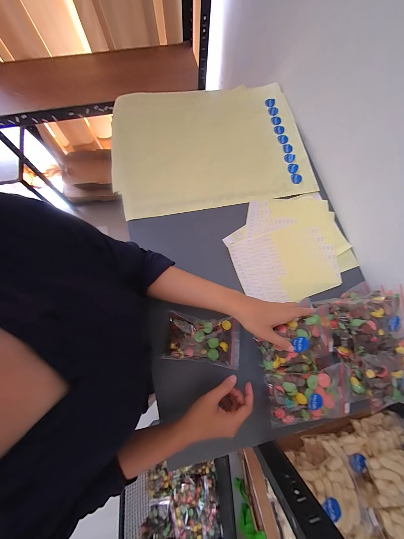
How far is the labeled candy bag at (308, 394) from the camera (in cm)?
35.2
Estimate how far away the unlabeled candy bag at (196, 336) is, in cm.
39.1
